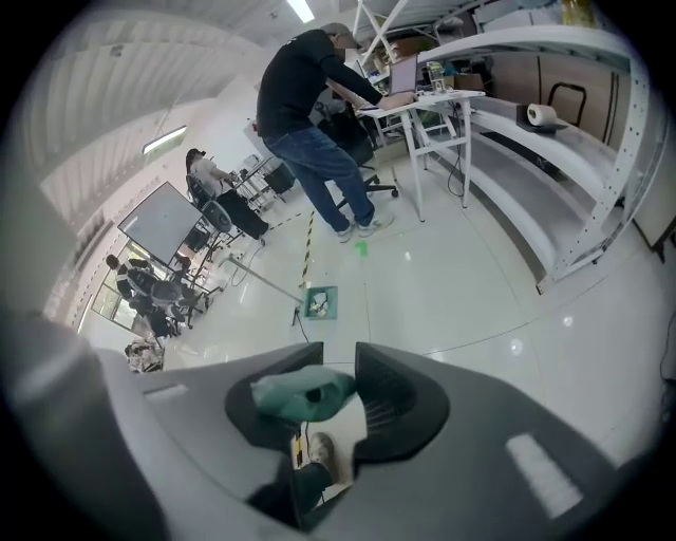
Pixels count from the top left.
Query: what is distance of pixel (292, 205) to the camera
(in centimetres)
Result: 244.1
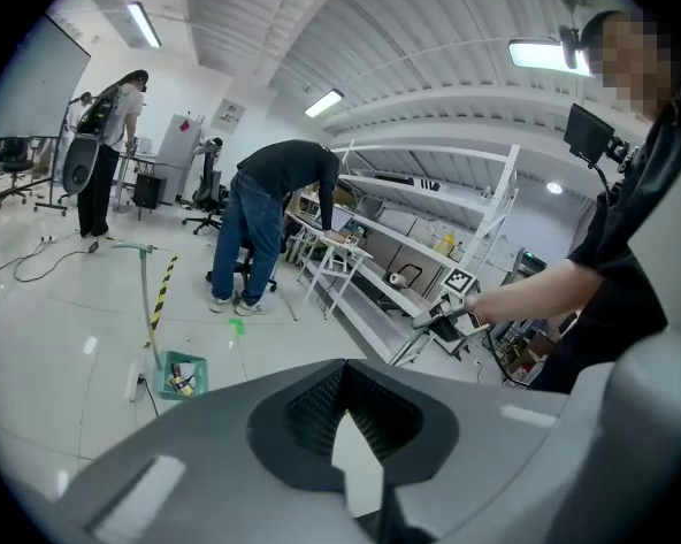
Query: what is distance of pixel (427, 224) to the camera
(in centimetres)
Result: 289.1
